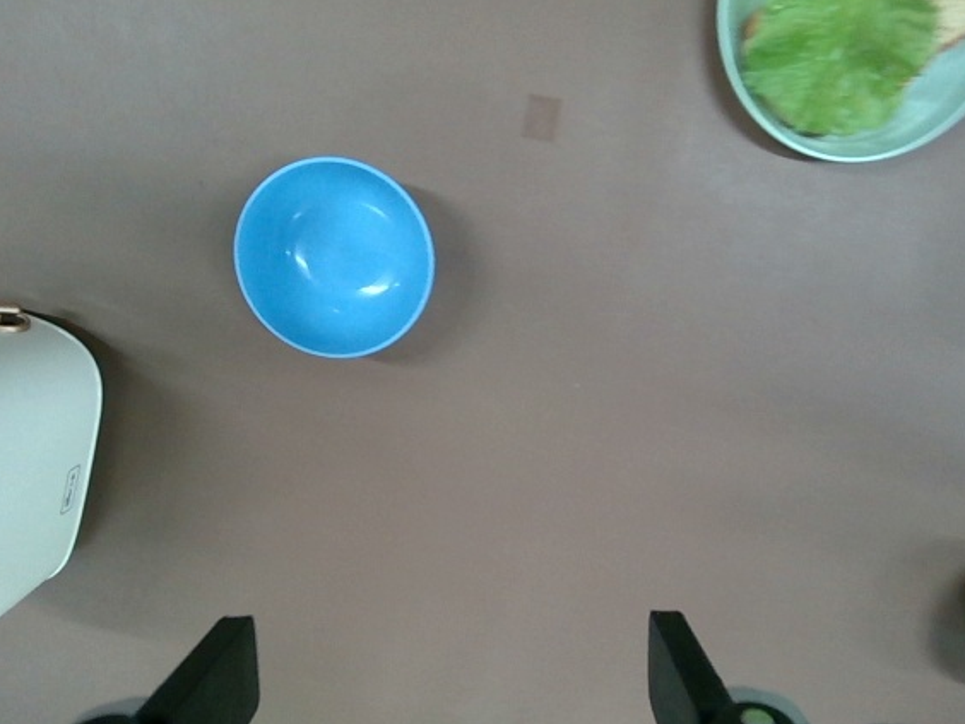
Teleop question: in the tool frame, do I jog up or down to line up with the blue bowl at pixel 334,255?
Up
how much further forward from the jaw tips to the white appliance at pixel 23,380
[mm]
Roughly 282 millimeters
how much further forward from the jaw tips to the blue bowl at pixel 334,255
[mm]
Roughly 341 millimeters
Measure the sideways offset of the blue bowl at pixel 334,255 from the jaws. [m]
Left: 0.112 meters
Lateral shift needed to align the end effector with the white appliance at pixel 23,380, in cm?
Left: 31.0 centimeters
